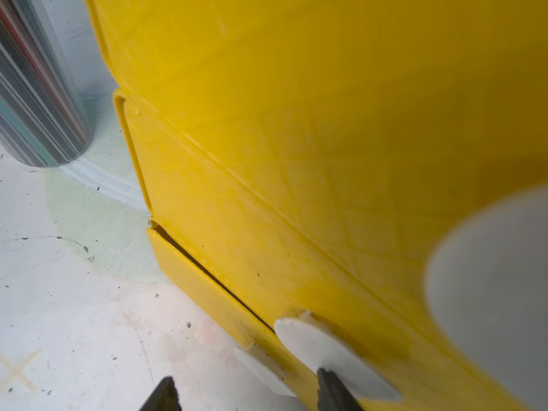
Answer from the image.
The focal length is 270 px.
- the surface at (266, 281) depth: 8.9 centimetres
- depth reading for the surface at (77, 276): 17.9 centimetres
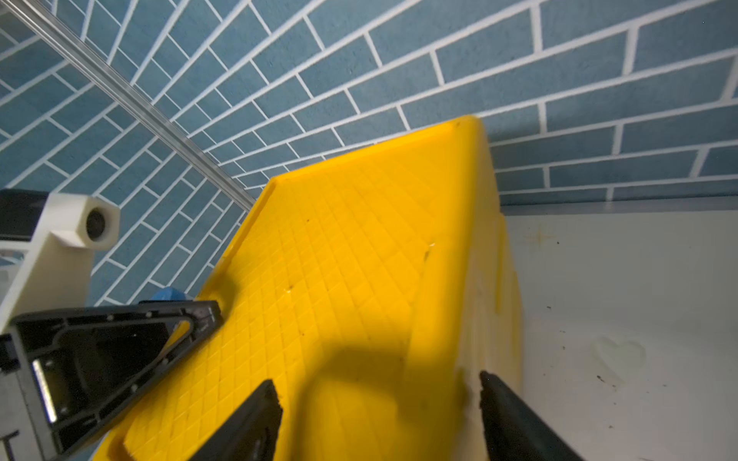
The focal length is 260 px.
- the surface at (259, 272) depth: 16.7 centimetres
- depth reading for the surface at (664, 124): 24.1 centimetres
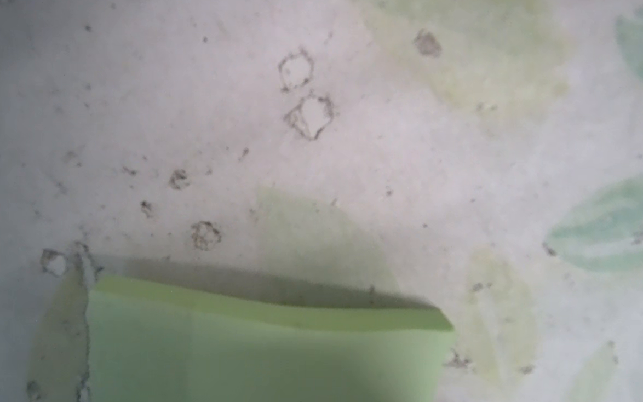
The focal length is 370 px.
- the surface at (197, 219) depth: 7.6 centimetres
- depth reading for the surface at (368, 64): 7.7 centimetres
